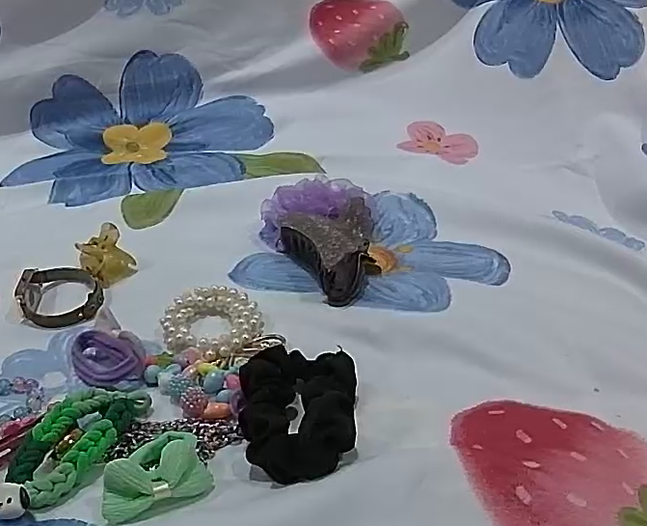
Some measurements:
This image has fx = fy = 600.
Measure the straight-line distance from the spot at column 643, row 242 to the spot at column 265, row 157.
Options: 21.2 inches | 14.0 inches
14.0 inches
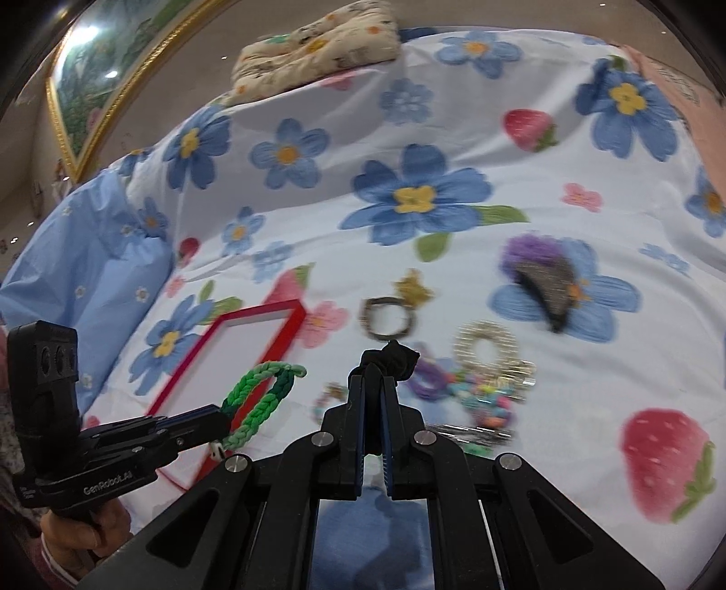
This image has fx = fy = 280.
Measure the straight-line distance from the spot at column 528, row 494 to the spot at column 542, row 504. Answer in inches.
0.2 inches.
